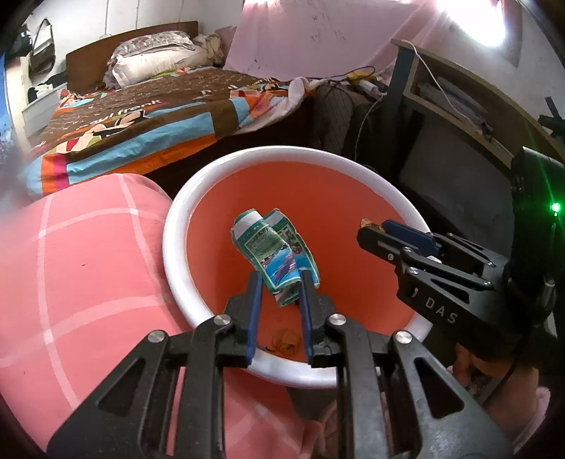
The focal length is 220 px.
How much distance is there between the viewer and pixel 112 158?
368 millimetres

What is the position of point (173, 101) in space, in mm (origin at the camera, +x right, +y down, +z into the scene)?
(-401, -471, 660)

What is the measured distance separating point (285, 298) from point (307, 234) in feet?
0.692

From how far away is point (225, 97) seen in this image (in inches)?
26.30

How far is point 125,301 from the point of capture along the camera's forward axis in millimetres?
107

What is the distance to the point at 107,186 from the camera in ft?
0.623

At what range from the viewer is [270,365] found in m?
0.107

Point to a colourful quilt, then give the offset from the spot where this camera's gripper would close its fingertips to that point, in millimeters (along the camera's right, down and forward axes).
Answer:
[148, 109], offset (-453, -438, 450)

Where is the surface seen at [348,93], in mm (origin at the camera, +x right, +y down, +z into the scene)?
(212, -400, 548)

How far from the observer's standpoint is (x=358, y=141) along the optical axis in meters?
0.590

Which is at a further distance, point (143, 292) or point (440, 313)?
point (143, 292)

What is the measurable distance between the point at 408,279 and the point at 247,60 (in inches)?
61.98

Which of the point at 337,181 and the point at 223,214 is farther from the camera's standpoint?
the point at 337,181

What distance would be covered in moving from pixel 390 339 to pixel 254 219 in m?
0.103

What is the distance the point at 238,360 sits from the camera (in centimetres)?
6.4

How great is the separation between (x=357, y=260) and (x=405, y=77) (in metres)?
0.482

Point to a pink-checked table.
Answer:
[88,254]

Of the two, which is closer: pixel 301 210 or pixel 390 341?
pixel 390 341

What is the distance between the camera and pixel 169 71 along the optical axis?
121.8cm
